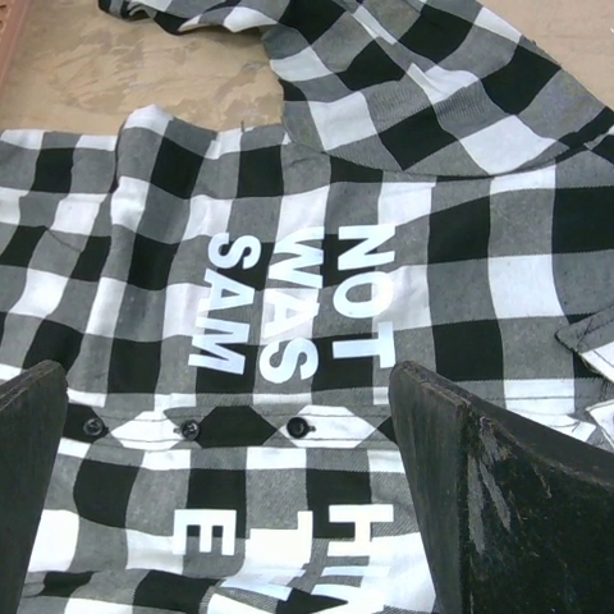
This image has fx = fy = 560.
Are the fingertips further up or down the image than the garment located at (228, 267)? down
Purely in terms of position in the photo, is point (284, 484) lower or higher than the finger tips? lower
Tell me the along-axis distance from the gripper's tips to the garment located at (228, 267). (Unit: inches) around 7.3 inches
